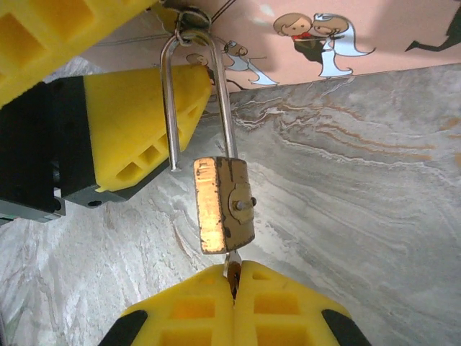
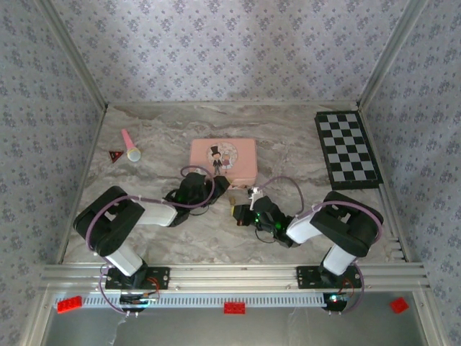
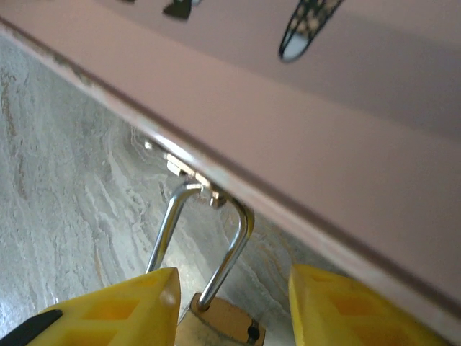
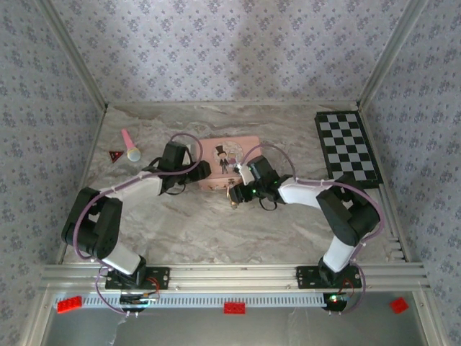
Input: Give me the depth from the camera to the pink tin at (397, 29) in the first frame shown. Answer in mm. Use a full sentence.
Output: The camera is separated from the pink tin at (397, 29) in the first frame shown by 83 mm.
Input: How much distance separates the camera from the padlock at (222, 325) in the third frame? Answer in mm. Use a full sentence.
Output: The camera sees the padlock at (222, 325) in the third frame at a depth of 103 mm.
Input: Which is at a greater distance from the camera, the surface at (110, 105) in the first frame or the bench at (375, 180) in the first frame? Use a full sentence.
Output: For the surface at (110, 105) in the first frame versus the bench at (375, 180) in the first frame, the deeper object is the surface at (110, 105) in the first frame.
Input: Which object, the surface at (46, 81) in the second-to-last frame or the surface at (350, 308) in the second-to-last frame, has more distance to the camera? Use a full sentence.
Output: Given the surface at (46, 81) in the second-to-last frame and the surface at (350, 308) in the second-to-last frame, the farther one from the lens is the surface at (46, 81) in the second-to-last frame.
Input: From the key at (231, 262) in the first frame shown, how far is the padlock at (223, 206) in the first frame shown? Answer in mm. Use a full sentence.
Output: distance from the key at (231, 262) in the first frame shown to the padlock at (223, 206) in the first frame shown is roughly 21 mm
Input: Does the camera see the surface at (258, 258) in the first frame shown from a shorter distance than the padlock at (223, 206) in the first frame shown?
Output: No.
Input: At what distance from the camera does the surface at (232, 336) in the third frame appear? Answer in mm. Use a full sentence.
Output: The z-distance from the camera to the surface at (232, 336) in the third frame is 105 mm.
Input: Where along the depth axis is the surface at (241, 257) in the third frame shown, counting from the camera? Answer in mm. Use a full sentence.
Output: The camera sees the surface at (241, 257) in the third frame shown at a depth of 123 mm.
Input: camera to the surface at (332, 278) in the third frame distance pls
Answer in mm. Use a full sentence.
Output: The camera's distance to the surface at (332, 278) in the third frame comes out to 79 mm.
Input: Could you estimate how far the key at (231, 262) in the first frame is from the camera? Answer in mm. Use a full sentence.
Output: The picture puts the key at (231, 262) in the first frame at a depth of 87 mm.
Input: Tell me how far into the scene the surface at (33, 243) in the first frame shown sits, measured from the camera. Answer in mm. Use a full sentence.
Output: The surface at (33, 243) in the first frame shown lies at roughly 338 mm from the camera.
